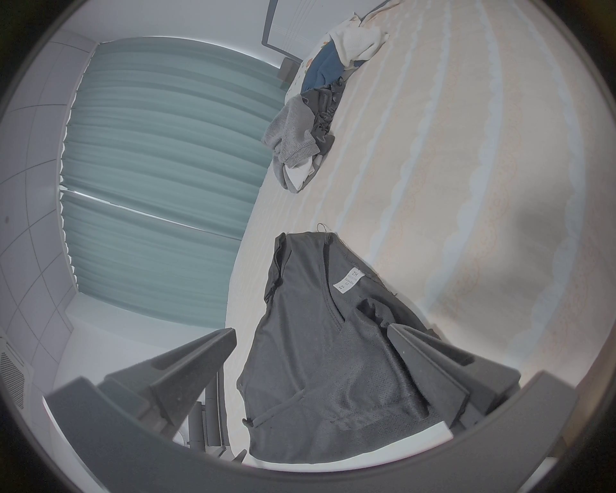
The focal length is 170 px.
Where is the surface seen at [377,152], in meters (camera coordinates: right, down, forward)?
(0.095, -0.126, 0.196)

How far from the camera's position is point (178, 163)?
120.7 centimetres

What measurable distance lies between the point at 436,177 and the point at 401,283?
102 mm

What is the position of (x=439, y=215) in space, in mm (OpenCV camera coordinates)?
(109, -25, 115)

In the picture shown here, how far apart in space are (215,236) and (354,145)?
1837mm

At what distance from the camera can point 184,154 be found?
1194 millimetres

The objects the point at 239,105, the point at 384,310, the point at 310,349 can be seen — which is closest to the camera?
the point at 384,310

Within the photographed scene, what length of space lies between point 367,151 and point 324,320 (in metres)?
0.24

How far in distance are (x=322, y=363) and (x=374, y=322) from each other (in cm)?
10.7

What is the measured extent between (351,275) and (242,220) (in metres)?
1.74

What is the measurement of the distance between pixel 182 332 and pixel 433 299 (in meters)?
2.96

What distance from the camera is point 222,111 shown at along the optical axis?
3.733 feet

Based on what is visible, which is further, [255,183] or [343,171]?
[255,183]

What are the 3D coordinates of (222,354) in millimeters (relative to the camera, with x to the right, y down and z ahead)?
(-45, 58, 74)

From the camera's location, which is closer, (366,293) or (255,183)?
(366,293)

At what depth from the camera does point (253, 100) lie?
1.18 metres

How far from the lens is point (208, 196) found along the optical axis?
146.8 cm

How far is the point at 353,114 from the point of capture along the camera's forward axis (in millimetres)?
272

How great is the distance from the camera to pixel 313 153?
31.0cm

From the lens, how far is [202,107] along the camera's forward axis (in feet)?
3.45

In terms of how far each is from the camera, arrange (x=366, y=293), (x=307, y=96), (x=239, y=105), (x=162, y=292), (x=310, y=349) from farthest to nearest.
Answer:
(x=162, y=292)
(x=239, y=105)
(x=307, y=96)
(x=310, y=349)
(x=366, y=293)

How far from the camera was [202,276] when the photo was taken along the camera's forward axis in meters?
1.90

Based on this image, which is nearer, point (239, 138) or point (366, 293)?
point (366, 293)
